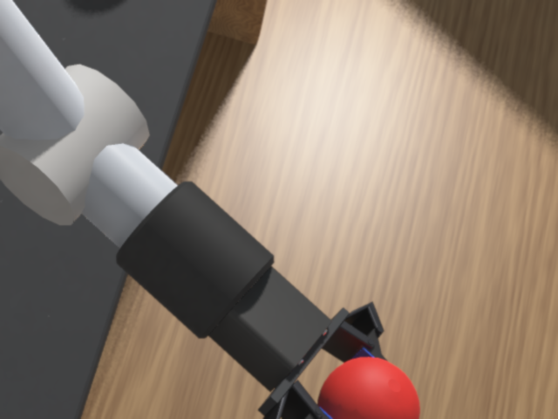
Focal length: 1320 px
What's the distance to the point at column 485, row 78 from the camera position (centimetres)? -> 197.3 cm
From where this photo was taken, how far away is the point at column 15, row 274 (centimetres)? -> 96.2 cm
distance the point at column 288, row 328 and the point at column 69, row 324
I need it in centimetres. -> 20.6 cm
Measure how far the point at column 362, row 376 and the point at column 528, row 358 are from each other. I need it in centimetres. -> 102.7 cm
